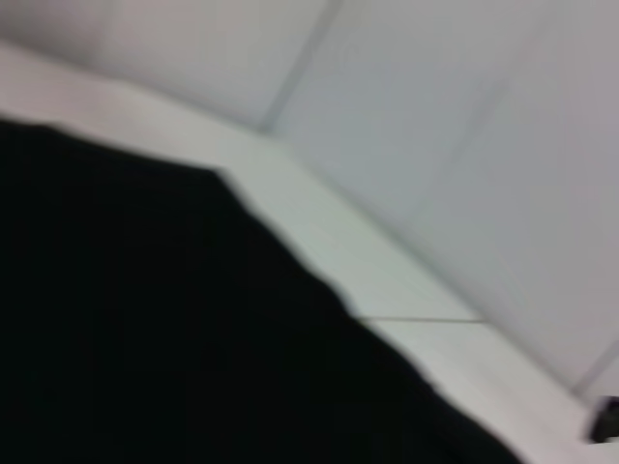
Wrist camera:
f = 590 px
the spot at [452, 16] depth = 1000 millimetres
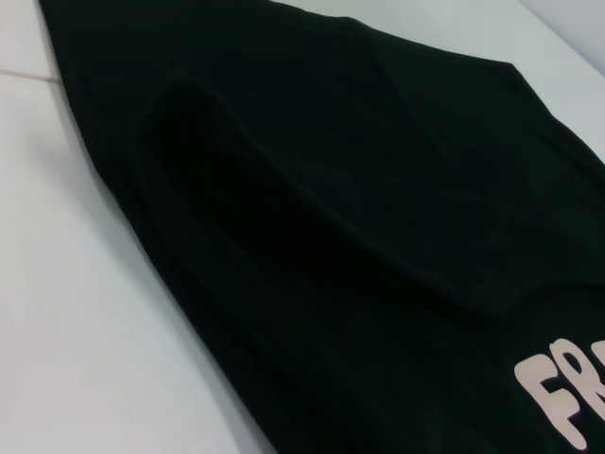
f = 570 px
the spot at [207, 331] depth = 217 millimetres
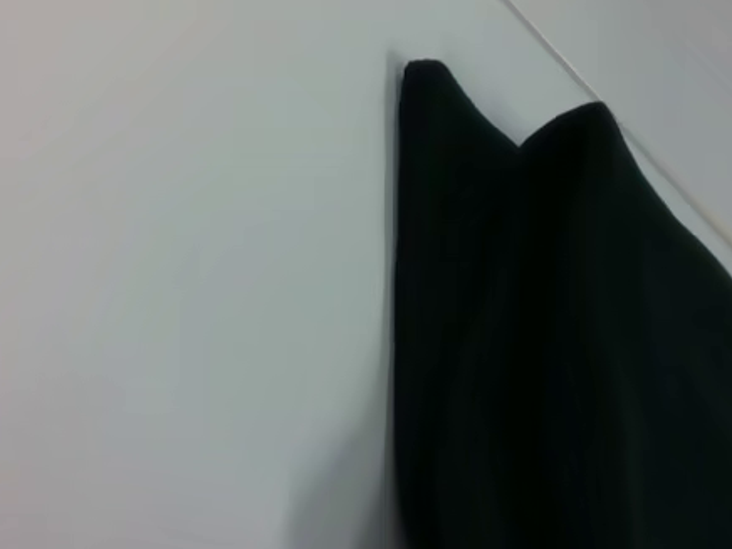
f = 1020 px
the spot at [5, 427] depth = 158 millimetres
